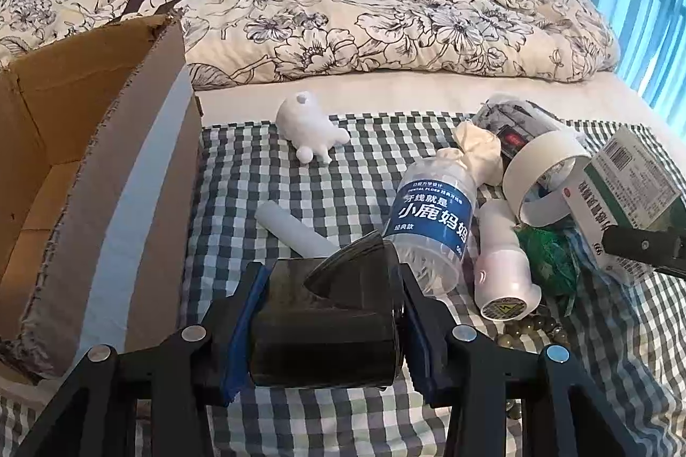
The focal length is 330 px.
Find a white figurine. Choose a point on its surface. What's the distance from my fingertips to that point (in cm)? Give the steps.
Where the fingertips would meet: at (326, 273), depth: about 13.1 cm
White figurine: at (307, 129), depth: about 30.8 cm
Ahead = object depth - fingertip depth = 30.8 - 13.1 = 17.7 cm
Right of the fingertips: about -1.8 cm
Down from the fingertips: about -9.0 cm
Straight-line distance = sqrt(ahead^2 + right^2 + down^2) = sqrt(17.7^2 + (-1.8)^2 + (-9.0)^2) = 19.9 cm
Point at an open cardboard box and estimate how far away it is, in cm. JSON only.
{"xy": [72, 195], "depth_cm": 8.8}
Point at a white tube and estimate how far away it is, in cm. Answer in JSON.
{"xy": [294, 233], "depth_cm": 25.7}
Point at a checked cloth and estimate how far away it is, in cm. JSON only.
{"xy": [318, 436], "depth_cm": 15.4}
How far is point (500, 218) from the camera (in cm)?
23.8
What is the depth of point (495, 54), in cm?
42.6
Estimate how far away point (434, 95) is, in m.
0.412
